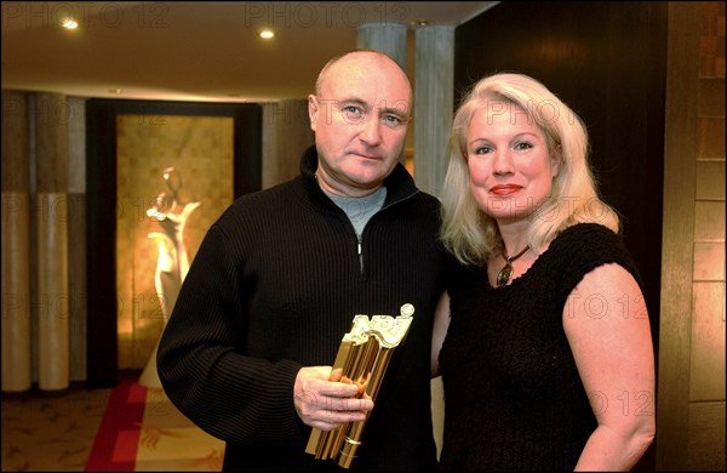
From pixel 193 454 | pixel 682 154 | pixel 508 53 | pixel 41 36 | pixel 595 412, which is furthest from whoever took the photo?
pixel 193 454

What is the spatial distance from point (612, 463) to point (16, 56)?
17.3 ft

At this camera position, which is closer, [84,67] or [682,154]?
[682,154]

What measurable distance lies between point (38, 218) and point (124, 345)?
4.93ft

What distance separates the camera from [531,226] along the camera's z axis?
4.78 feet

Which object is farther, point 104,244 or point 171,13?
point 104,244

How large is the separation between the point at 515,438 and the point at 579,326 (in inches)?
9.3

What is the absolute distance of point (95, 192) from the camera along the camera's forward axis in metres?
7.95

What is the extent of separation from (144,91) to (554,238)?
5.81 meters

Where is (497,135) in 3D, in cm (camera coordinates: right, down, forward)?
(24, -18, 143)

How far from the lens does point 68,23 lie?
4.16 metres

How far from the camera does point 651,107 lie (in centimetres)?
257

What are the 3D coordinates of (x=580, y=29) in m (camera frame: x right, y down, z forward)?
(0.82, -0.78, 3.01)

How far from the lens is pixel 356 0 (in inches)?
146

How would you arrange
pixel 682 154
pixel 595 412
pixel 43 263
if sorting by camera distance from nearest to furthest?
1. pixel 595 412
2. pixel 682 154
3. pixel 43 263

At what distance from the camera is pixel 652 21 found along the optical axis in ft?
8.41

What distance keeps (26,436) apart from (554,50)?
5374 millimetres

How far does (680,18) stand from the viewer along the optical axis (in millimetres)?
2506

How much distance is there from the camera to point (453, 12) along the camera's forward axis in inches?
156

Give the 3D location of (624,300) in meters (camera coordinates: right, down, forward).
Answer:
(0.42, 0.10, 1.27)

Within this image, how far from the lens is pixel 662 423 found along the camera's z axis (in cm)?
265

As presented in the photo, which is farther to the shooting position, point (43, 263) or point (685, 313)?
point (43, 263)

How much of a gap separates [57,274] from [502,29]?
547 centimetres
